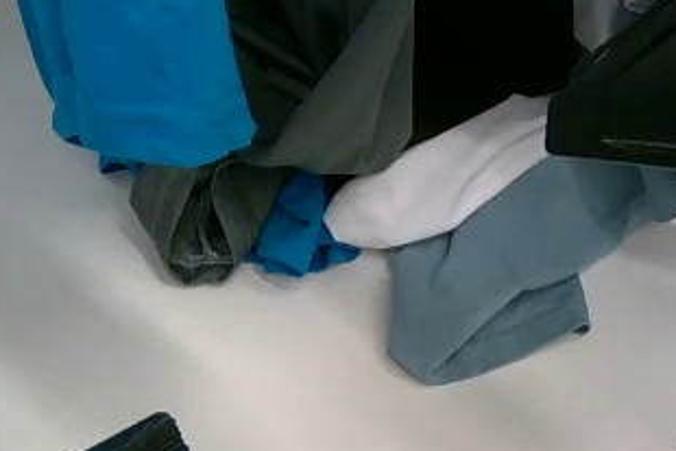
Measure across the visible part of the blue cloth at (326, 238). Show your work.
True size ≈ 5.5 cm
Edges: (271, 213), (358, 253)
Apparent size = √((358 - 271)² + (253 - 213)²) = 96 px
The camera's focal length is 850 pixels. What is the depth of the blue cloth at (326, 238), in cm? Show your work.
Depth = focal length · true size / apparent size = 850 · 5.5 / 96 = 48.7 cm
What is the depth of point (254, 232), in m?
0.49
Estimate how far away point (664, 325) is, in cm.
52.5
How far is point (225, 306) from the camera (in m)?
0.47
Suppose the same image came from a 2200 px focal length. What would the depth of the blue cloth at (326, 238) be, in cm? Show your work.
Depth = focal length · true size / apparent size = 2200 · 5.5 / 96 = 126.0 cm
